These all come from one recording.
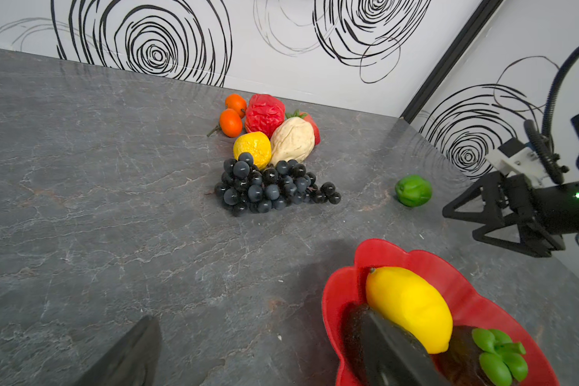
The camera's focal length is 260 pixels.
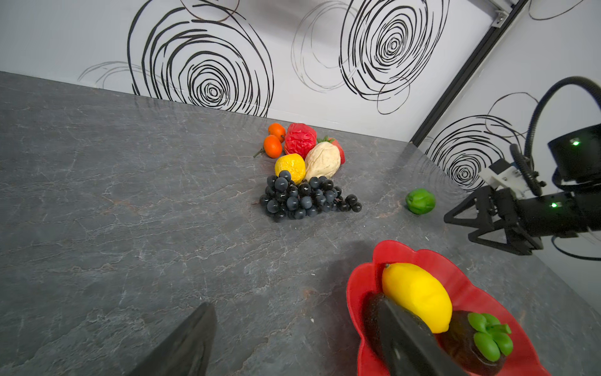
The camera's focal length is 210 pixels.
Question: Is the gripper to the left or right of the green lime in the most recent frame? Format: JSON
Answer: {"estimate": "left"}

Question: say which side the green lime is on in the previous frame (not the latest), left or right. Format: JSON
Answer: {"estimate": "right"}

